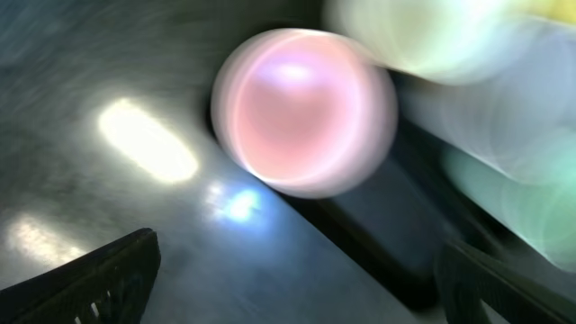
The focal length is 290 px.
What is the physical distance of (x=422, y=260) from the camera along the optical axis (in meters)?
0.278

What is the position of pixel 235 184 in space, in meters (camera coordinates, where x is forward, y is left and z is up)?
(0.237, 0.037, -0.017)

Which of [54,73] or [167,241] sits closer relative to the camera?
[54,73]

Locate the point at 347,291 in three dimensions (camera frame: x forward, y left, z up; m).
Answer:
(0.276, -0.063, -0.122)

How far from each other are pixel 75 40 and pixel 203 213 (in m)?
0.154

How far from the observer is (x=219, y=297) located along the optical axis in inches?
10.20

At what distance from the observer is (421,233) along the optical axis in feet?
0.886

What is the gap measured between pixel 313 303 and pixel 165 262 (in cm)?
14.1

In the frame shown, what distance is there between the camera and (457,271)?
8.5cm

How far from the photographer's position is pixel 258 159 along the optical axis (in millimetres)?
150

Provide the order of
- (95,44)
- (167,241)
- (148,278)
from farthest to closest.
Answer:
1. (167,241)
2. (95,44)
3. (148,278)

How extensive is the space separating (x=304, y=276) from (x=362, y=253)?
0.187 ft

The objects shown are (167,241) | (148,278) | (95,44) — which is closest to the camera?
(148,278)

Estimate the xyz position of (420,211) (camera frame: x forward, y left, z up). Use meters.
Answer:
(0.263, -0.126, -0.044)

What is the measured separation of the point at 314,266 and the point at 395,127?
142 mm

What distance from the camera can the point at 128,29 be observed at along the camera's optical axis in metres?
0.201

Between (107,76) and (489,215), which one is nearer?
(107,76)

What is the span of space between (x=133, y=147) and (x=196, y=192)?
58mm

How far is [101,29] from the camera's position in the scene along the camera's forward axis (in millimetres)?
199

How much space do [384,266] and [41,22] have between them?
0.332m

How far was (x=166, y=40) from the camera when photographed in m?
0.206

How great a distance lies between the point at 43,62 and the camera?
200 millimetres
